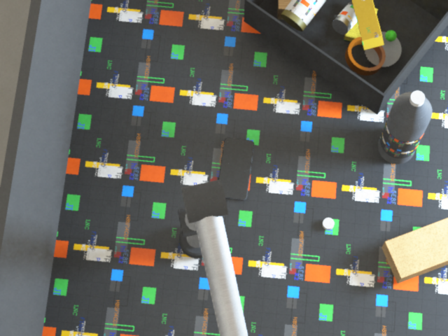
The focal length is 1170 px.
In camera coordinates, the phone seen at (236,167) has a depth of 273 centimetres.
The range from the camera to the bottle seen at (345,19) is 275 centimetres.
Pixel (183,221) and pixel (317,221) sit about 37 centimetres from each other.
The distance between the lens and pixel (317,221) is 270 centimetres.
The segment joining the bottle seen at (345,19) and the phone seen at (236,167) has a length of 43 centimetres.
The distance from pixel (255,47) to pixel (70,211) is 60 centimetres.
